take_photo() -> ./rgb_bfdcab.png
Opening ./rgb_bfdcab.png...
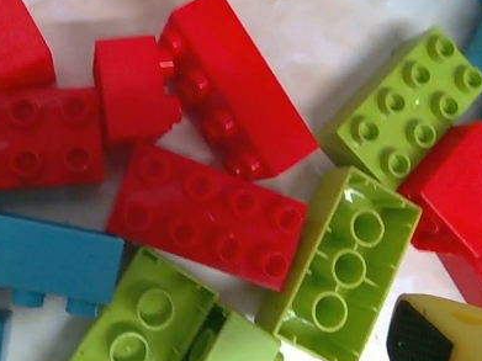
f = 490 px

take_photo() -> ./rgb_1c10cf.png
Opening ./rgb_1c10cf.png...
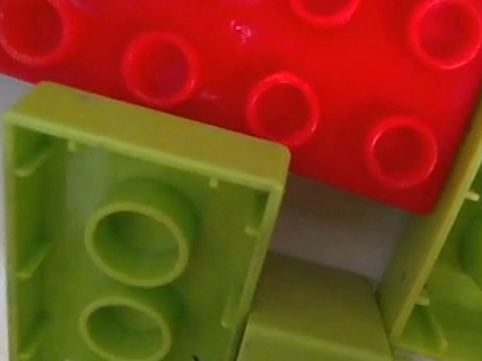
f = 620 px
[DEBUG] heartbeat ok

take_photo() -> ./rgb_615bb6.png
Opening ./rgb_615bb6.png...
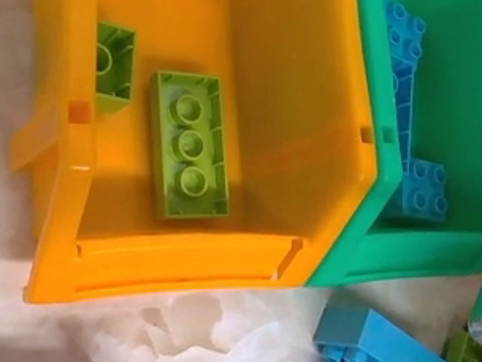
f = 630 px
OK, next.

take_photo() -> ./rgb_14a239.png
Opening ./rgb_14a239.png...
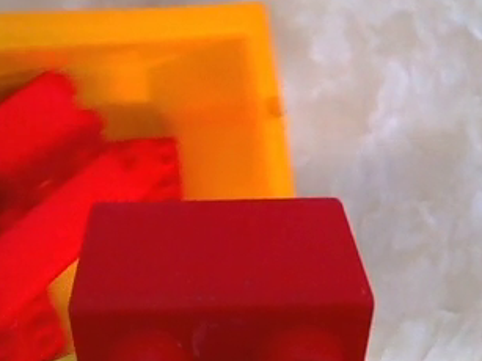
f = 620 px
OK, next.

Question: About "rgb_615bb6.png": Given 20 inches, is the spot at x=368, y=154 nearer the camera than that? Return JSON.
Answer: {"result": true}

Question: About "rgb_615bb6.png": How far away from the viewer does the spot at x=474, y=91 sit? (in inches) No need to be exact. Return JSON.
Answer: {"result_in": 13}

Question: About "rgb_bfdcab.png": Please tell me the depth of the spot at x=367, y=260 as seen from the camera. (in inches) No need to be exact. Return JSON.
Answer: {"result_in": 7}

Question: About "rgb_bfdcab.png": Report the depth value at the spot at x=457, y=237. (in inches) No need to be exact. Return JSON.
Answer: {"result_in": 7}

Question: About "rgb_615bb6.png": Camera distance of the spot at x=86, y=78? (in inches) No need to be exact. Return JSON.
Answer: {"result_in": 7}

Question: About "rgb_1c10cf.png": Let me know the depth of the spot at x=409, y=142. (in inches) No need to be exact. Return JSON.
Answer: {"result_in": 3}

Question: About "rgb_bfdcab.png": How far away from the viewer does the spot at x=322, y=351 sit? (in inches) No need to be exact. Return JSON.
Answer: {"result_in": 7}

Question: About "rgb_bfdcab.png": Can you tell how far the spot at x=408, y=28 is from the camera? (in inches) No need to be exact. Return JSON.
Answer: {"result_in": 9}

